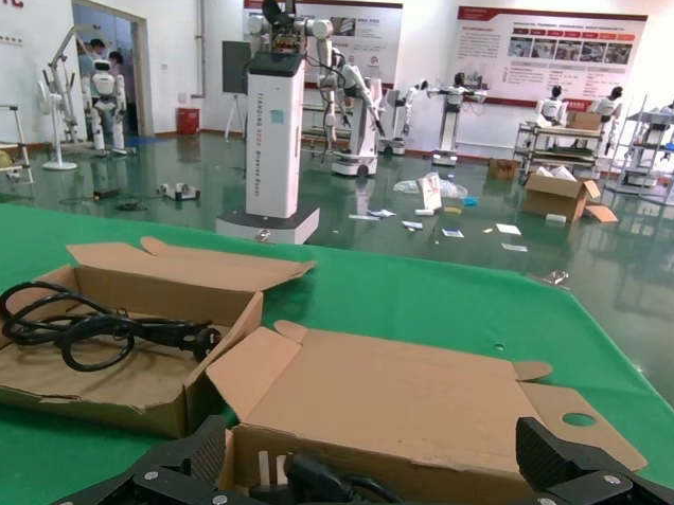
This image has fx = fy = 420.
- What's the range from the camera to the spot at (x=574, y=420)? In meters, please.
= 0.37
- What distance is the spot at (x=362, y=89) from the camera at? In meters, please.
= 5.13
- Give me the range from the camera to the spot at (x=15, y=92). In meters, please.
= 4.65
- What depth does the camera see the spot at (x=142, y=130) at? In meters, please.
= 6.66
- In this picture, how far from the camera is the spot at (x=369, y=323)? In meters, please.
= 0.54
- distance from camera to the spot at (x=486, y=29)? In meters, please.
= 6.13
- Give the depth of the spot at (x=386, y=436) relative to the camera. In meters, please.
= 0.30
